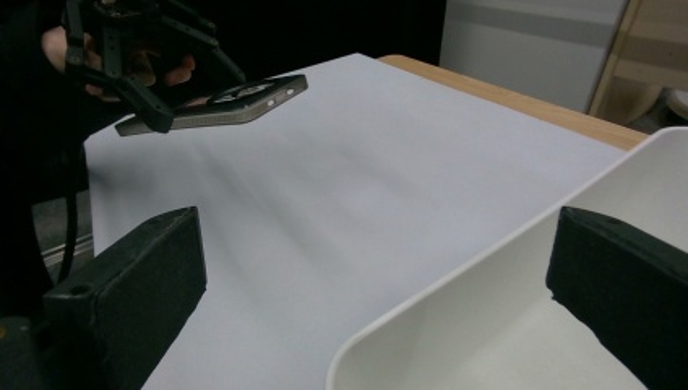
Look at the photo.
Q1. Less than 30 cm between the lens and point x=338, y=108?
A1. No

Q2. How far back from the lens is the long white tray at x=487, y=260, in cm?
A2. The depth is 15.6 cm.

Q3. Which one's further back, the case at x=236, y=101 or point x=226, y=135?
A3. point x=226, y=135

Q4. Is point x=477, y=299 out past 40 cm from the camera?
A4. No

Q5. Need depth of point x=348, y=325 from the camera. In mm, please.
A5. Roughly 236 mm.

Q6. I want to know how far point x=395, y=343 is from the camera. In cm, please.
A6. 14.4 cm.

